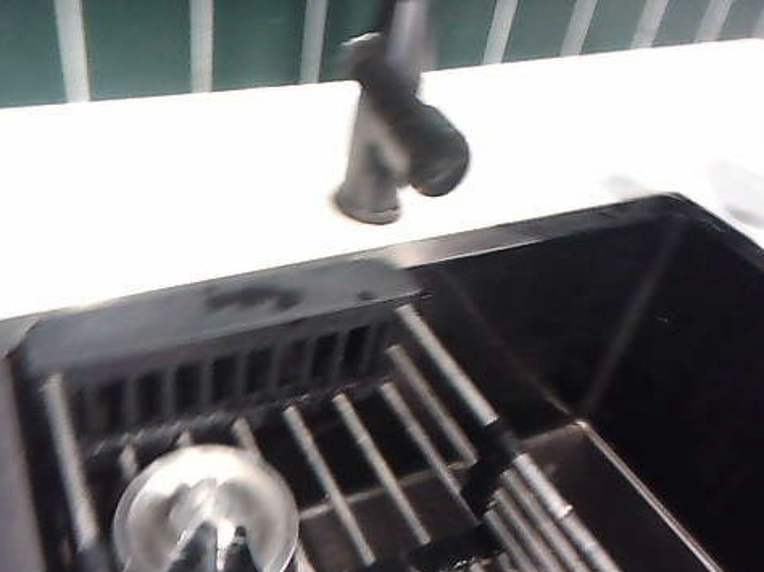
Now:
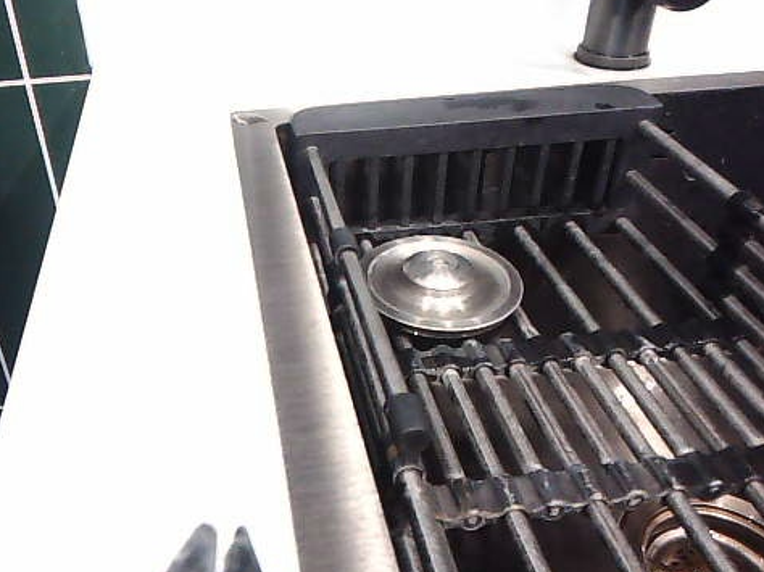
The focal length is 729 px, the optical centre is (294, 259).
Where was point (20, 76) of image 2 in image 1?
out of view
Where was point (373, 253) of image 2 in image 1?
[133, 484]
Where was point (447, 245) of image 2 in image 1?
[216, 467]
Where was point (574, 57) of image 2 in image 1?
[333, 200]
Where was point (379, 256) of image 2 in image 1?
[140, 495]
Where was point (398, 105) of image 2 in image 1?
[154, 304]
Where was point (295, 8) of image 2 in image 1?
[24, 153]
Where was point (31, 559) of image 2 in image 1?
out of view
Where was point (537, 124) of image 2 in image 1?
[303, 323]
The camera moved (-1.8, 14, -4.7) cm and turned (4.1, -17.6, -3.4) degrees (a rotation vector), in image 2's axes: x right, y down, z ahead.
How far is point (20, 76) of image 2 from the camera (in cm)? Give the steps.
Same point in image 1: out of view, so can't triangulate
Depth by eye ~ 51.9 cm
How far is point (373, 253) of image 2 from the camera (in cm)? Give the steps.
Same point in image 1: (133, 484)
Lens distortion: small
With the camera's turn undone = (133, 484) rotated by (-4.1, 17.6, 3.4) degrees = (344, 534)
Shift in y = 534 - 253 = 281 px
Pixels from centre = 534 - 259 = 275 px
Depth = (focal length * move down - pixels from centre * move ahead) / shift = (729 * 14 - 275 * (-4.7)) / 281 = (10206 - (-1292.5)) / 281 = 11498.5 / 281 = 40.9 cm
